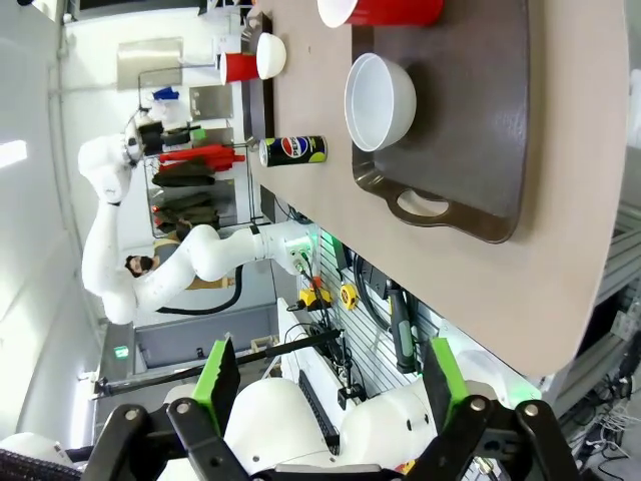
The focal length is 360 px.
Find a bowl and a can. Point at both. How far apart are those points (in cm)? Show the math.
Bowl: at (379, 89), depth ≈ 41.2 cm
Can: at (287, 150), depth ≈ 61.8 cm
Gap across the image ≈ 13.2 cm
Depth gap = 61.8 - 41.2 = 20.6 cm
Distance = √(gap across the image² + depth gap²) = √(13.2² + 20.6²) = 24.5 cm
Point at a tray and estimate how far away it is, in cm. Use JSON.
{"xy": [462, 154], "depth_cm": 34.2}
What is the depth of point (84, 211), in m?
3.786
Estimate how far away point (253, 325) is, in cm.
552.1
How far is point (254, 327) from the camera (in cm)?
552.7
